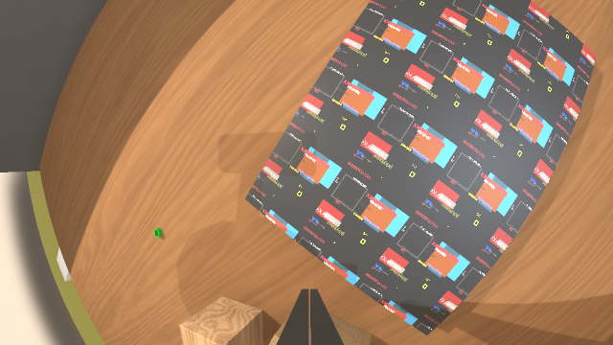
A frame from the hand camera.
With respect to the fingers, the block near x=224, y=325 is located on the left.
The side of the gripper that the book near x=426, y=147 is on is the right.
The forward offset of the nut near x=158, y=232 from the gripper's fingertips along the gripper's pointing direction is 12 centimeters.
Depth-wise, along the approach, the block near x=224, y=325 lies in front of the fingers by 5 centimeters.
Getting the TCP in line with the spot at x=521, y=235 takes 15 centimeters right and 2 centimeters up.
I need to move sideways to line up with the nut near x=158, y=232, and the move is 16 centimeters left.
Relative to where the jaws point in the wrist view, the block near x=224, y=325 is 7 centimeters down.
The off-center distance of the spot at x=431, y=340 from the gripper centerline is 10 centimeters right.
